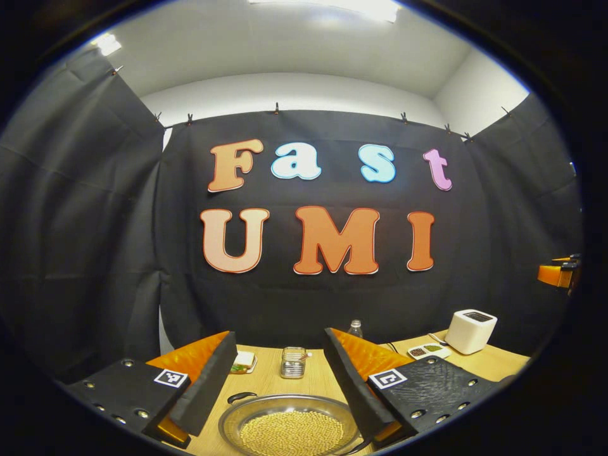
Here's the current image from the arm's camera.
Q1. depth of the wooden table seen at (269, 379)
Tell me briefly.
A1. Depth: 46.8 cm.

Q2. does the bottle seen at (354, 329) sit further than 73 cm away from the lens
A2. No.

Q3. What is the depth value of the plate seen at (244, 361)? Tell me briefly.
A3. 50.3 cm.

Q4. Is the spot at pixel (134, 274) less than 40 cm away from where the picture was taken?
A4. No.

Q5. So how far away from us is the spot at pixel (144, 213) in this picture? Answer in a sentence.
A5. It's about 74.3 cm away.

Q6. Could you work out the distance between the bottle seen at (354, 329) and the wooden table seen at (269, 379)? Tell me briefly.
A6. ~33.4 cm

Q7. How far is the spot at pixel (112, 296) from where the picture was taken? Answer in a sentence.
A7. It's 47.2 cm away.

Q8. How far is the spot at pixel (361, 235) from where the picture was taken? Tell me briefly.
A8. Depth: 85.4 cm.

